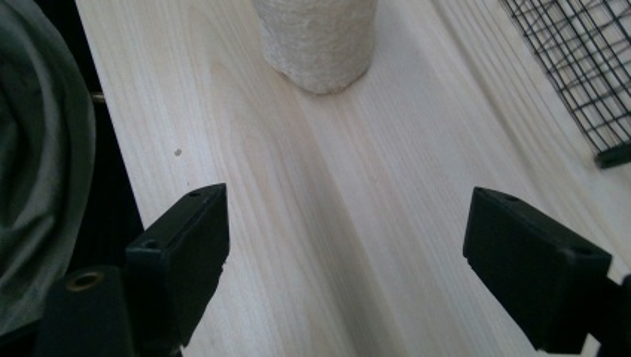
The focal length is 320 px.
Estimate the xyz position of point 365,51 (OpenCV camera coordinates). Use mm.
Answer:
(27, -67, 169)

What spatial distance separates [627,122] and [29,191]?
0.397 metres

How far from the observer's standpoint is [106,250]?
27.0 cm

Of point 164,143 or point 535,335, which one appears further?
point 164,143

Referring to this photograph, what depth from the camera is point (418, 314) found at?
164 millimetres

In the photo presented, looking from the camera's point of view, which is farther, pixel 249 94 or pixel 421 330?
pixel 249 94

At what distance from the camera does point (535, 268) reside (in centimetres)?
7.2

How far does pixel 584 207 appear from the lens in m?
0.170

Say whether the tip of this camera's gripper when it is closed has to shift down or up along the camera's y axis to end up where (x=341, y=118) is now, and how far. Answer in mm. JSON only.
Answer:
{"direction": "up", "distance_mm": 43}

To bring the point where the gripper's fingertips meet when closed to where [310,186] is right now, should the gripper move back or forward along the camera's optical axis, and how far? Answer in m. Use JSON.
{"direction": "forward", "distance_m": 0.067}

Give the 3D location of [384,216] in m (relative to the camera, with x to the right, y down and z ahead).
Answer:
(0.038, 0.020, 0.175)

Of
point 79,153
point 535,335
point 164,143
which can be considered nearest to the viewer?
point 535,335

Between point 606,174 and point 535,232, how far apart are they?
0.148 metres

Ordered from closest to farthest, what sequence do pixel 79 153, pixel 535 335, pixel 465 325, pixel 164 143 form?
pixel 535 335 < pixel 465 325 < pixel 164 143 < pixel 79 153

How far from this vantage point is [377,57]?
0.193 m

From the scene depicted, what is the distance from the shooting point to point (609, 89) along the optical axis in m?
0.181

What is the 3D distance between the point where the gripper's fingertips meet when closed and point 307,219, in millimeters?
67

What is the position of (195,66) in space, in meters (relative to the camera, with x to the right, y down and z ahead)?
(-0.073, -0.070, 0.198)

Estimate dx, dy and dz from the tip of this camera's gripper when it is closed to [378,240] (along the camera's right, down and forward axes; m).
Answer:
(0.025, 0.024, 0.060)

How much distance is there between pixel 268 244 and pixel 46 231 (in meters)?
0.187

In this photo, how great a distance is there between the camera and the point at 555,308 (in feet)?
0.219

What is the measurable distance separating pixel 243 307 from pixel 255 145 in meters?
0.089

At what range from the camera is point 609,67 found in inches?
7.21

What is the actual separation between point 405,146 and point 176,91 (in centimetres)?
14.0

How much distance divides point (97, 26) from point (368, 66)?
0.176 m

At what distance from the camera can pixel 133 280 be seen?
64 millimetres
